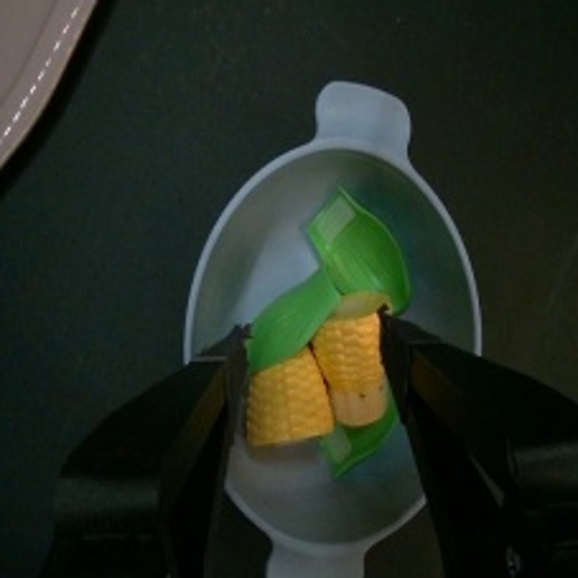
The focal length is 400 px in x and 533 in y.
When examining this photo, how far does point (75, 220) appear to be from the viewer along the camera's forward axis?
164 mm

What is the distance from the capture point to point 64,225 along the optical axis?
16.3cm

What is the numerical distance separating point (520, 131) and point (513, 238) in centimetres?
3.8

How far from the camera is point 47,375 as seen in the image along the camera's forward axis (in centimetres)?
16.3

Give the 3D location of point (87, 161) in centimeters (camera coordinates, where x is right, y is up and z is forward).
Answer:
(-8.3, 3.9, 16.4)

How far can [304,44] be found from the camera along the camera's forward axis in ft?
0.564

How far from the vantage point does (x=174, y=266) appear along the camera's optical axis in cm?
16.8

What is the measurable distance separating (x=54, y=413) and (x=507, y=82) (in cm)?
22.7

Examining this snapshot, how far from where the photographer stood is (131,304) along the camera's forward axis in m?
0.166

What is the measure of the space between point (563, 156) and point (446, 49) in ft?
0.226

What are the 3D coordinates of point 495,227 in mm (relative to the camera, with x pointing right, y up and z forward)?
(96, 21, 182)

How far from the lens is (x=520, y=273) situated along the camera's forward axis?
0.183m

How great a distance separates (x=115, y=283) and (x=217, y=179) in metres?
0.053

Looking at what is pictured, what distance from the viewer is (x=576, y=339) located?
18.7 centimetres

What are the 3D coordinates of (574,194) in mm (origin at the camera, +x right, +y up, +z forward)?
(137, 34, 186)

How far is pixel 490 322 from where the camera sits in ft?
0.597

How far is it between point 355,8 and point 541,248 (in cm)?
12.0

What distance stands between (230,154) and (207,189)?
1.5 centimetres
